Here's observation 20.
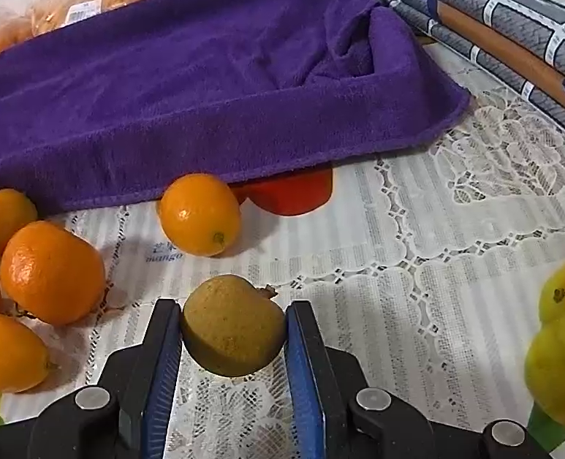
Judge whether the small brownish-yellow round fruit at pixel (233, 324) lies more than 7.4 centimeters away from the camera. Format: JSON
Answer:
{"answer": true}
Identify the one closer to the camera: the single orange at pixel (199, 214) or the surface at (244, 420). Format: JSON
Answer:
{"answer": "surface at (244, 420)"}
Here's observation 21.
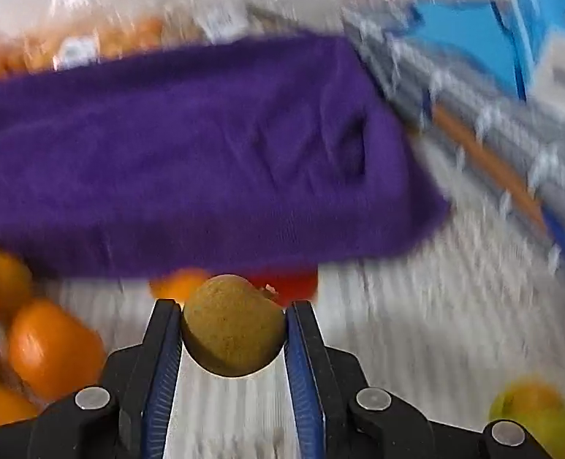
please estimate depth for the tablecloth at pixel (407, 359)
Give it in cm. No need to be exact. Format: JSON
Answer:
{"answer_cm": 18}
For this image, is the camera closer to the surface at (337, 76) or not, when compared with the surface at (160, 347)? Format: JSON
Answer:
{"answer": false}
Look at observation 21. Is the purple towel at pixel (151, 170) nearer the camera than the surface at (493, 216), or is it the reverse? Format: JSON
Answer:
{"answer": "surface at (493, 216)"}
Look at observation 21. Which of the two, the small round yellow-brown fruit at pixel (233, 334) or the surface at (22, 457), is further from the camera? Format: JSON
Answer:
{"answer": "small round yellow-brown fruit at pixel (233, 334)"}
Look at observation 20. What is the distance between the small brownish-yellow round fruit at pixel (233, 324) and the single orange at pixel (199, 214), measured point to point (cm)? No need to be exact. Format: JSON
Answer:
{"answer_cm": 7}
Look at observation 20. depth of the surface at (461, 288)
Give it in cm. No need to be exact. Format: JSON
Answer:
{"answer_cm": 15}
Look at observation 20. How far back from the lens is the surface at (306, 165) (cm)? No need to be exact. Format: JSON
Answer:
{"answer_cm": 19}
